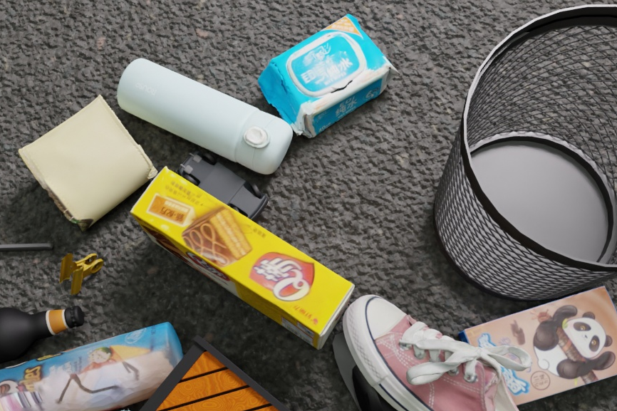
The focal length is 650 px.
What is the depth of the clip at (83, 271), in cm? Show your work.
Edges: (102, 259), (70, 294)
Physical size across the line of sight ≈ 5.3 cm
Size in pixels = √((102 − 70)² + (294 − 259)²) = 47 px
Distance = focal length × physical size / size in pixels = 650 × 5.3 / 47 = 73.3 cm
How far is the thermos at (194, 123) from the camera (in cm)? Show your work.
Edges: (119, 79), (286, 153)
Physical size across the line of sight ≈ 20.8 cm
Size in pixels = √((286 − 119)² + (153 − 79)²) = 183 px
Distance = focal length × physical size / size in pixels = 650 × 20.8 / 183 = 73.9 cm
